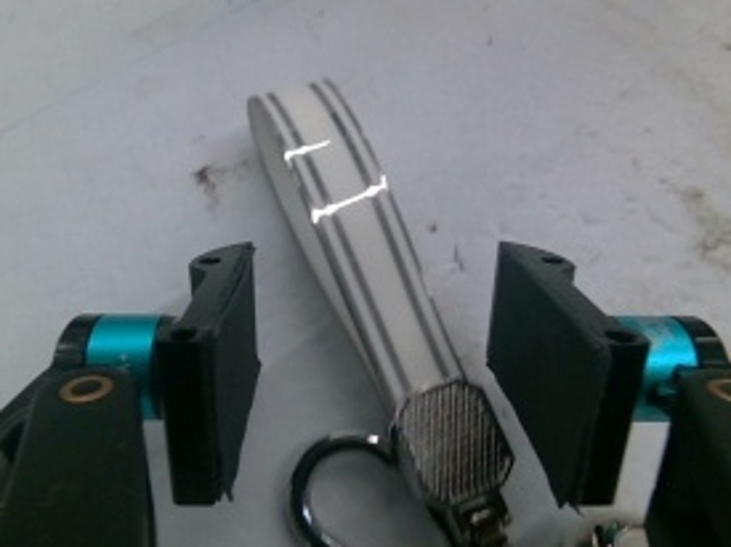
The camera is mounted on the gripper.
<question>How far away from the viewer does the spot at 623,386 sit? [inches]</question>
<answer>2.8 inches</answer>
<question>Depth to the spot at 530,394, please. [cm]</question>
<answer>8.8 centimetres</answer>
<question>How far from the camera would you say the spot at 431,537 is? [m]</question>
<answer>0.102 metres</answer>
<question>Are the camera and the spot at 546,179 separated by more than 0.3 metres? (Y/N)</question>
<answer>N</answer>
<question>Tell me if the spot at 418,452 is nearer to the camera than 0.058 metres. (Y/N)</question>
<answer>N</answer>
